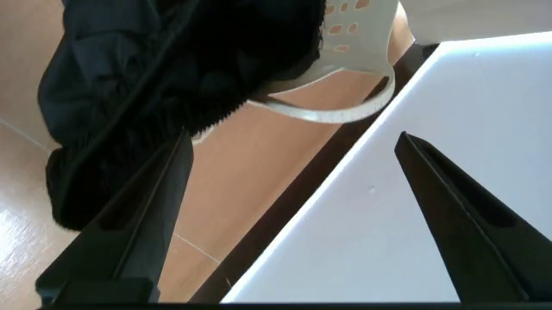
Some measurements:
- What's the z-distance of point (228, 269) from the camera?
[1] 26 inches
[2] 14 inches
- 1
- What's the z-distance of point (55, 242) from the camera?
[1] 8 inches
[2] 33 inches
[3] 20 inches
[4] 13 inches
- 3
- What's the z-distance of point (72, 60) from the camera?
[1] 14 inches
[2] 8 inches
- 2
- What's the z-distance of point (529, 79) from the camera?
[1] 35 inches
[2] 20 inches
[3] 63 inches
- 2
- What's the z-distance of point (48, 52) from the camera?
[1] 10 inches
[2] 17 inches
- 2
